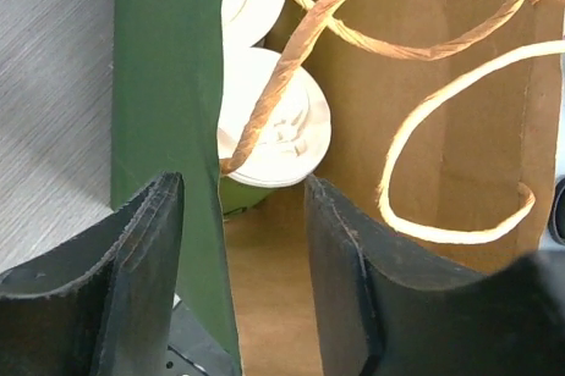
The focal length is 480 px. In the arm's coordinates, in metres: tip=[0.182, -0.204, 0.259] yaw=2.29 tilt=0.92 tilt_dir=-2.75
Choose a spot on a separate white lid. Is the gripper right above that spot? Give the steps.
Separate white lid: at (291, 149)
Spot straight below the gripper: (122, 137)
Error right in the image ≈ 0.071 m
Error up in the image ≈ -0.001 m
Image right, in the arm's axes = (cos(yaw), sin(yaw)) = (cos(2.29), sin(2.29)) = (-0.659, 0.752)
Image up, in the arm's axes = (-sin(yaw), cos(yaw)) = (-0.752, -0.659)
Move = error right × image right + error up × image up = 0.071 × (-0.659, 0.752) + (-0.001) × (-0.752, -0.659) = (-0.046, 0.054) m
Target = tip + move = (0.182, -0.204) + (-0.046, 0.054) = (0.136, -0.150) m
Length of the move = √((-0.046)² + 0.054²) = 0.071 m
Lined up (within 0.02 m)? 0.071 ≥ 0.02, so no
